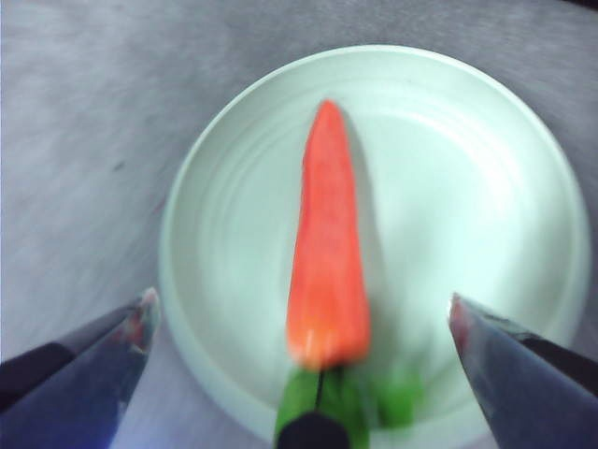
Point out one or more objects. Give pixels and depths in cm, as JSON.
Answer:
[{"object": "plate", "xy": [467, 187], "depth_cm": 21.1}, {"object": "carrot", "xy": [327, 252], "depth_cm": 19.0}]

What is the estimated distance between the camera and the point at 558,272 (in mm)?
196

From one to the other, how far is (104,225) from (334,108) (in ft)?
0.525

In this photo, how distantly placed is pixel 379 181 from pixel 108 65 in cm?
20.5

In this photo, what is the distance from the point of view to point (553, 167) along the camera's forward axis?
0.186m

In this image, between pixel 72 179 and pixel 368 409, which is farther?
pixel 72 179

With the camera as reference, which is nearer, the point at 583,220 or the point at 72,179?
the point at 583,220

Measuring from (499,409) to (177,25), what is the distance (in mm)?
286

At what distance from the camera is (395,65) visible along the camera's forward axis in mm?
216

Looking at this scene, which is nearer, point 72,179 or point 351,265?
point 351,265

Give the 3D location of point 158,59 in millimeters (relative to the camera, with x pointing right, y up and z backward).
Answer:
(-98, 109, -281)

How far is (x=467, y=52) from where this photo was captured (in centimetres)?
23.1

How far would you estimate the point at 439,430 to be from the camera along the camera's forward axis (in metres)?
0.196

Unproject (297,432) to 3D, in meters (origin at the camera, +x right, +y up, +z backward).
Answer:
(-0.004, -0.083, -0.168)

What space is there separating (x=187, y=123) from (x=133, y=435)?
0.603ft

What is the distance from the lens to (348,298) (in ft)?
0.597

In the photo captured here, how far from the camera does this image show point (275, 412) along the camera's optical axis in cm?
21.6

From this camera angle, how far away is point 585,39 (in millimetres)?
216
